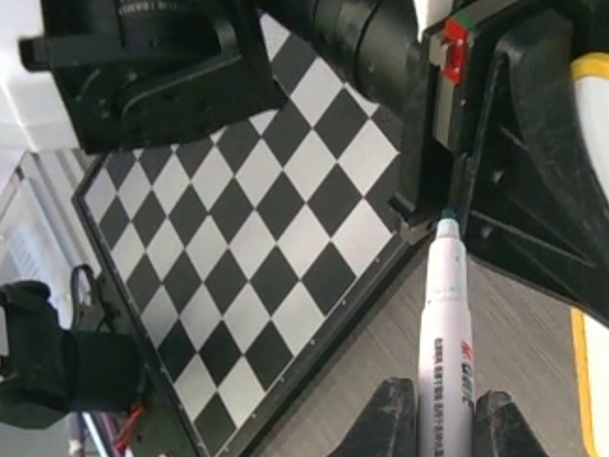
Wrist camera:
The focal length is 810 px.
Question: Quick sanity check: the point at column 27, row 176 more than 100 centimeters out from the camera? (yes/no)
Answer: no

Question: How far away from the viewer does the point at column 589, row 364 sit (cm)? Leave out the unit.
Answer: 31.8

Question: What's the z-distance of the point at column 60, row 347 from the camera (cm)? Leave out the unit.
Answer: 60.6

Question: Let me check the distance from the point at column 589, row 364 to the point at column 27, row 176. Use cm. Leave out the unit.
Answer: 67.8

Question: Distance from camera: which is greater, the point at column 418, row 208 or the point at column 171, row 201?
Answer: point at column 171, row 201

Question: I want the one farther from the camera, the point at column 469, row 85 or the point at column 437, row 444.
Answer: point at column 469, row 85

Question: Estimate the real-world distance between the point at column 171, row 201 and the point at column 469, row 85. Use cm. Leave out the unit.
Answer: 43.5

